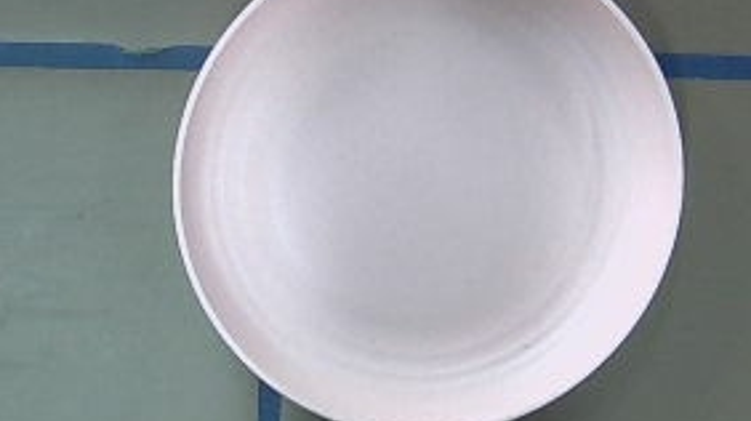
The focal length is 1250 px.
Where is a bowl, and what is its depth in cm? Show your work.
Location: (430, 158)
Edges: (174, 182), (683, 182)
Span in pixels = 683 - 174 = 509 px
Physical span: about 19.8 cm
Distance from the camera = focal length * physical span / span in pixels = 1250 * 19.8 / 509 = 48.6 cm
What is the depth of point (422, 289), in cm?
51.2
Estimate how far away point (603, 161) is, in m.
0.500
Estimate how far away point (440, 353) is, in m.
0.516
